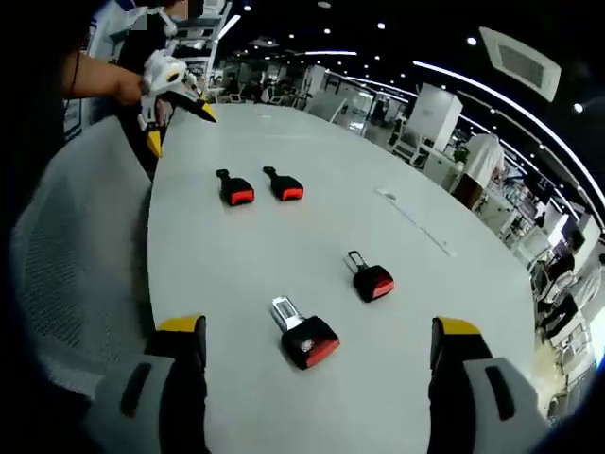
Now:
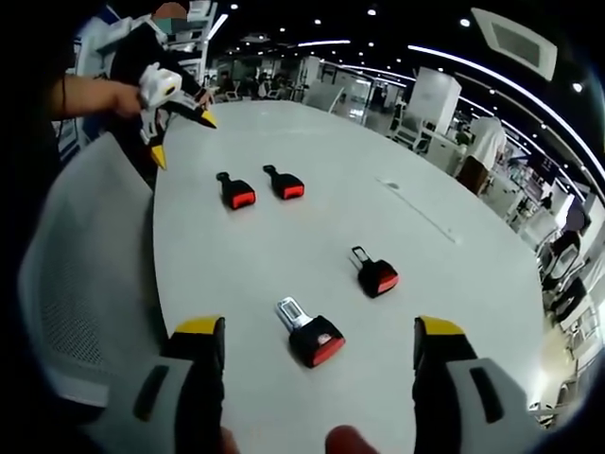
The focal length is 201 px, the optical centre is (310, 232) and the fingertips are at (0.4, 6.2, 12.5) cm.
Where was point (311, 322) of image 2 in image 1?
[305, 322]
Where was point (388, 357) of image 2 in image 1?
[382, 363]
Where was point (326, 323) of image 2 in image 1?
[321, 323]
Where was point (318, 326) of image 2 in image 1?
[312, 327]
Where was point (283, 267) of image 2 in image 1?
[278, 265]
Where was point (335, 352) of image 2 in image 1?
[329, 353]
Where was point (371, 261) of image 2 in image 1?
[367, 266]
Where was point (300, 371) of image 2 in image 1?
[292, 371]
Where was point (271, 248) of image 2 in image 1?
[267, 246]
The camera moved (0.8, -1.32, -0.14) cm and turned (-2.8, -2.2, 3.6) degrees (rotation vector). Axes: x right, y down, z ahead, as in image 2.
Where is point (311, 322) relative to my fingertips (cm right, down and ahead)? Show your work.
Same point in image 1: (305, 322)
Lens distortion: small
Corrected for the turn = (305, 322) rotated by (2.8, 2.2, -3.6) degrees = (318, 310)
Disparity in y = 310 - 322 = -12 px
Pixels from centre = 310 - 232 = 78 px
Depth = (focal length * move down - pixels from centre * move ahead) / disparity = (201 * (-1.32) - 78 * (-0.14)) / (-12) = (-265.32 - (-10.92)) / (-12) = -254.4 / (-12) = 21.2 cm
Right of the camera: about 0.2 cm
Down from the camera: about 10.2 cm
Offset = (right, down, depth) - fingertips = (0.2, 10.2, 21.2) - (0.4, 6.2, 12.5) = (-0.2, 4.0, 8.7) cm
Between the fingers? no
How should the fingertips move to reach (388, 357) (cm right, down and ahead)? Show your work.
Same point in image 1: (382, 363)
Lens distortion: too large to triangulate
Estimated depth: about 20.6 cm
Right of the camera: about 10.0 cm
Down from the camera: about 16.1 cm
Offset = (right, down, depth) - fingertips = (10.0, 16.1, 20.6) - (0.4, 6.2, 12.5) = (9.6, 9.9, 8.1) cm
Between the fingers? no
